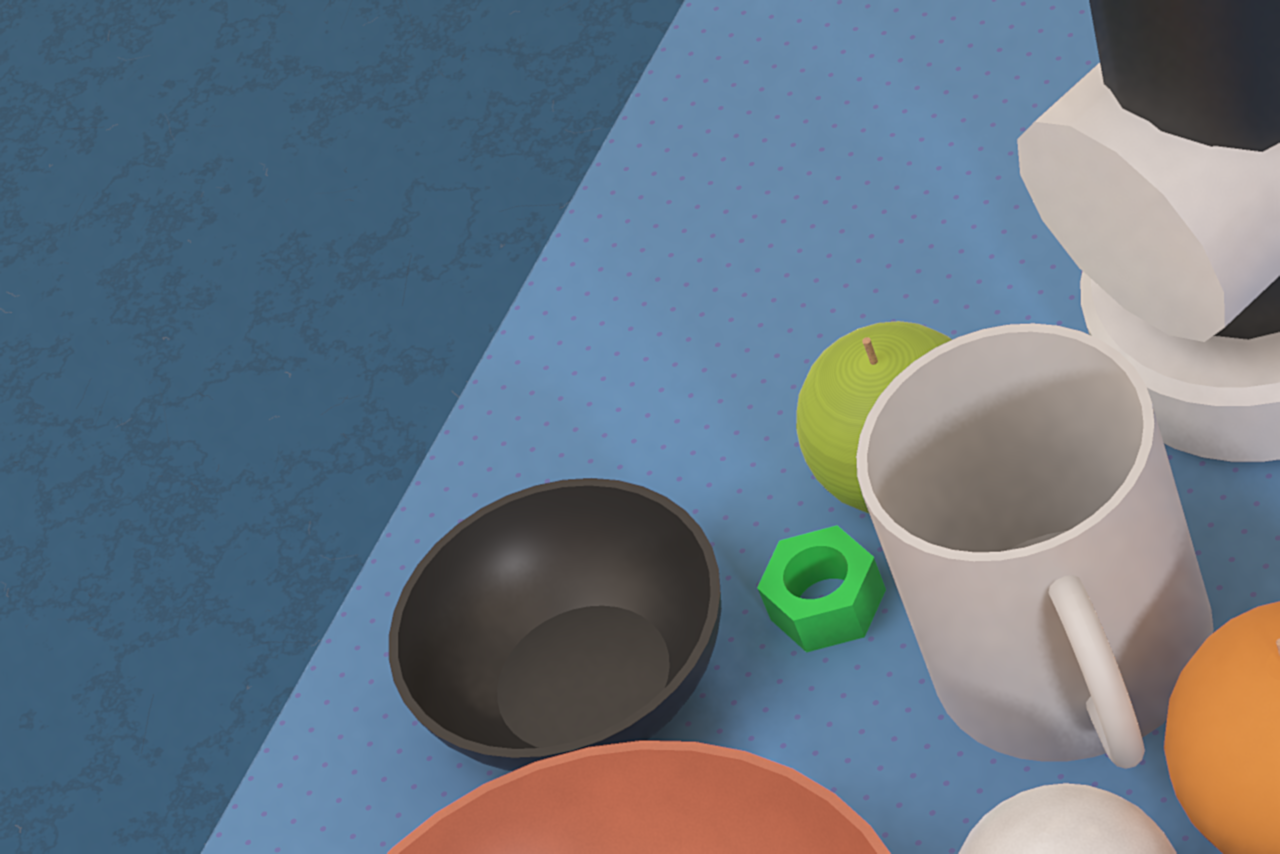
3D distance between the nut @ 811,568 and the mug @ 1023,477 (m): 0.08
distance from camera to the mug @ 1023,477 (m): 1.33
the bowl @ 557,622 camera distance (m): 1.38
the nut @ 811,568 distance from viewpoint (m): 1.36
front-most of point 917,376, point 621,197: point 917,376
